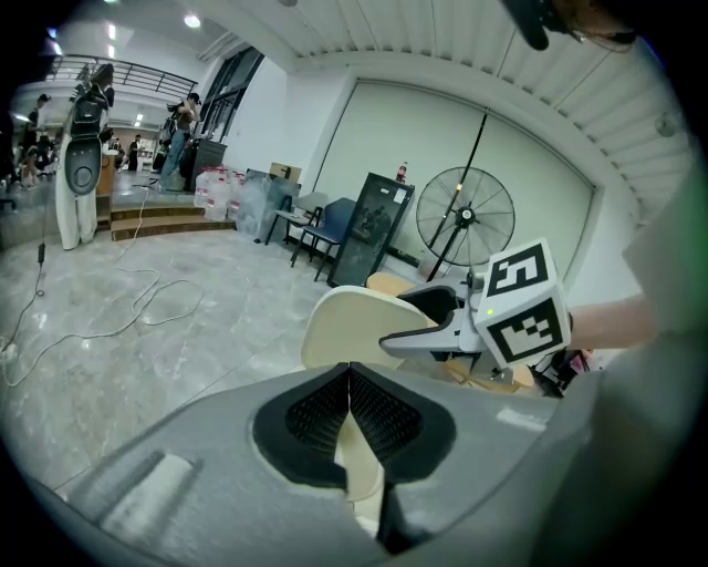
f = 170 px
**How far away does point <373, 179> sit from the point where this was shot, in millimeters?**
1195 mm

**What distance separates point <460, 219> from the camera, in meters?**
1.14 m

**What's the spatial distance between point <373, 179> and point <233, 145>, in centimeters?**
319 cm

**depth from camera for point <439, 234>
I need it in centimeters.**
126 cm

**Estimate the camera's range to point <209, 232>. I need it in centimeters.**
159 cm

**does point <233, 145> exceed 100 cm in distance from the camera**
yes

